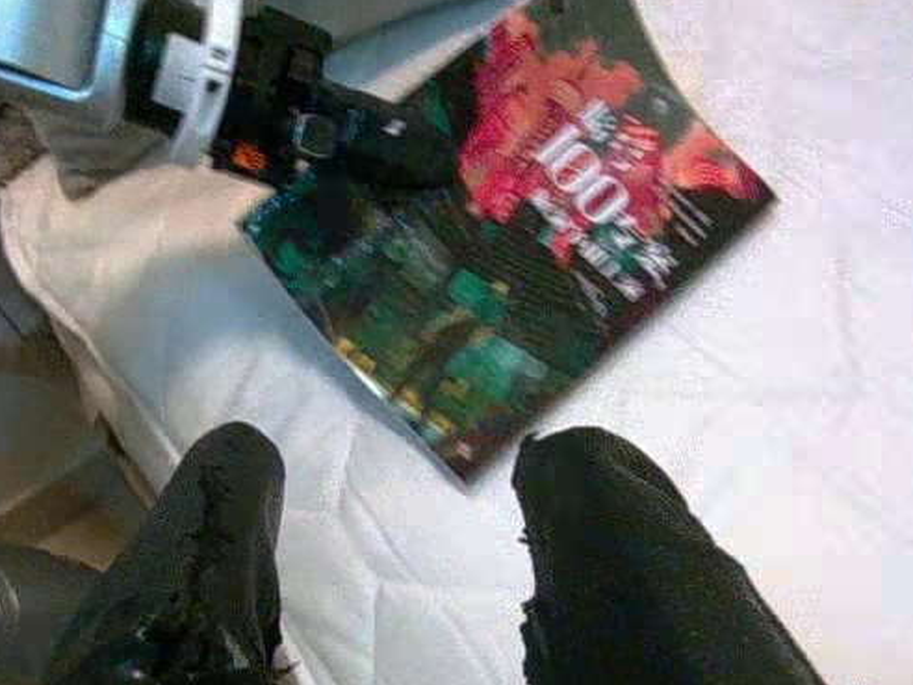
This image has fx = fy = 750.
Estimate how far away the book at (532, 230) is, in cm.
31.1
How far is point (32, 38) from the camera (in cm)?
23.1
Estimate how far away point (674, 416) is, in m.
0.274
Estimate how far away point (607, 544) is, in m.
0.075
